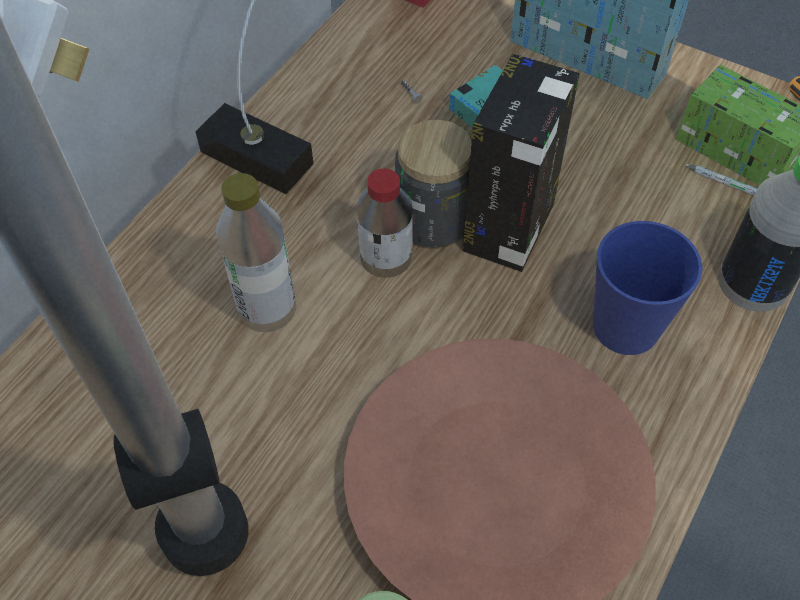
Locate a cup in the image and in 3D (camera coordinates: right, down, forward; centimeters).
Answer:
[641,275], at (22.9, -2.3, 88.9)

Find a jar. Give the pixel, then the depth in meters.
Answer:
(435, 179), 0.873 meters

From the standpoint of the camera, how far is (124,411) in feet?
1.814

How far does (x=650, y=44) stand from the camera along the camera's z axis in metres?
1.020

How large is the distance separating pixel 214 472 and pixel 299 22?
891 mm

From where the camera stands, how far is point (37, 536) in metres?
0.793

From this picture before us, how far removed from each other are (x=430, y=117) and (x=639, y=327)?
37.3 cm

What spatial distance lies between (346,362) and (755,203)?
0.397 metres

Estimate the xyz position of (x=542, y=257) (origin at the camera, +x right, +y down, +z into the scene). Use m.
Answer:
(0.145, -0.043, 0.953)

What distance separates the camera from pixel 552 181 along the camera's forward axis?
0.919 metres

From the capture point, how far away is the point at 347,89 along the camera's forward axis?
109.1cm

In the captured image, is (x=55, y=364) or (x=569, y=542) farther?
(x=55, y=364)

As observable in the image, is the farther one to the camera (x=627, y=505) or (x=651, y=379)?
(x=651, y=379)

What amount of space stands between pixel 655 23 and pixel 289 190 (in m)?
0.428

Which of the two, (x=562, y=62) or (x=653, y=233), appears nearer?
(x=653, y=233)

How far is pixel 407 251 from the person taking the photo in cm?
92.2

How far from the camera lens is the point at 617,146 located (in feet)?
3.403

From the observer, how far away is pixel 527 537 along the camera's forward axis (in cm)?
78.5

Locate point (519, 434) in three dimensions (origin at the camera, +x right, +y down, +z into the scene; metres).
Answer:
(0.107, 0.120, 0.838)
